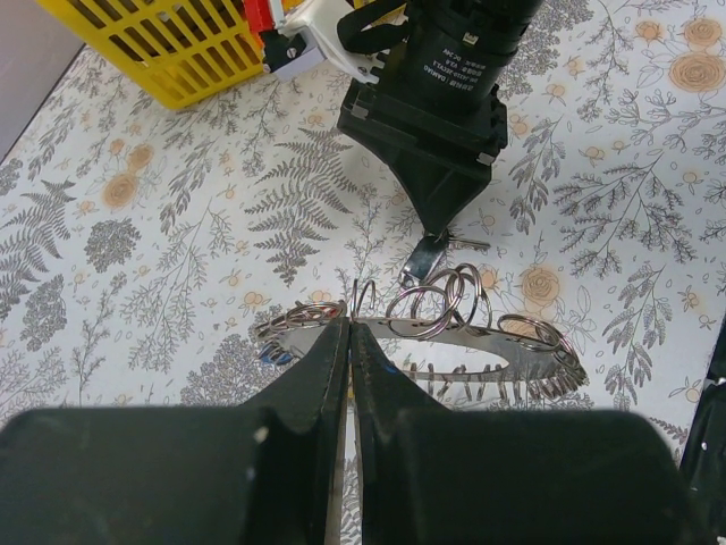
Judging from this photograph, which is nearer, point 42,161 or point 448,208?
point 448,208

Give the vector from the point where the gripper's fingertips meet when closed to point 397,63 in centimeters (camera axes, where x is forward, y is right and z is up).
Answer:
(11.1, 2.7, 14.4)

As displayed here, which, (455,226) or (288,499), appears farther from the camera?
(455,226)

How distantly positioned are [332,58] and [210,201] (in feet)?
0.705

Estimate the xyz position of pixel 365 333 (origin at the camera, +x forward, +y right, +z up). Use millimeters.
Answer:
(129, 3, -16)

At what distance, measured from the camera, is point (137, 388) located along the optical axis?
37.5 centimetres

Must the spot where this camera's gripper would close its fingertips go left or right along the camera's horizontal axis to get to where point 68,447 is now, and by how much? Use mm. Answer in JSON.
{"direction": "left", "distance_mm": 19}

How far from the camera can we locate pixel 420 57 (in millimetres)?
240

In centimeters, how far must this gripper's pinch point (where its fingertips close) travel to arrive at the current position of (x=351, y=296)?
20.9

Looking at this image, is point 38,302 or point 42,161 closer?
point 38,302

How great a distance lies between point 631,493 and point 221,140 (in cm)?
46.5

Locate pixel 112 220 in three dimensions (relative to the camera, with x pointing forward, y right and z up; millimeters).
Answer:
(442, -241, 56)

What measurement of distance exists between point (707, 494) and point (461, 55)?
0.964 ft

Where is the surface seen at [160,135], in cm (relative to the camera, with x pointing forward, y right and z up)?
(46.5, -20.4, 14.8)

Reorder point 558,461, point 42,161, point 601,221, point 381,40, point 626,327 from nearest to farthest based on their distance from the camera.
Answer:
1. point 558,461
2. point 381,40
3. point 626,327
4. point 601,221
5. point 42,161

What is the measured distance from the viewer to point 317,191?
0.398m

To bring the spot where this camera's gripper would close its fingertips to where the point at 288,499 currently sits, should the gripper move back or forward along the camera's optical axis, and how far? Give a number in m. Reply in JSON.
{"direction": "back", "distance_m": 0.108}

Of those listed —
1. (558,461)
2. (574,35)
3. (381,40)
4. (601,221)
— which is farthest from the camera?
(574,35)

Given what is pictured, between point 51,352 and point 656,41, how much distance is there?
599 millimetres

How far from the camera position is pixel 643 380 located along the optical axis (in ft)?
0.957

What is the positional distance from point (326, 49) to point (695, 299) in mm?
293

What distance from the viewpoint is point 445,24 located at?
8.74 inches

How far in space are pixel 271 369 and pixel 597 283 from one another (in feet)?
0.830

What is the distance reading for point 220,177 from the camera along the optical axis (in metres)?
0.428

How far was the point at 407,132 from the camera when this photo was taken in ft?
0.866

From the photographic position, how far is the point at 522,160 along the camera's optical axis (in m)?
0.363

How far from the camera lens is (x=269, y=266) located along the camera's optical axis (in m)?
0.384
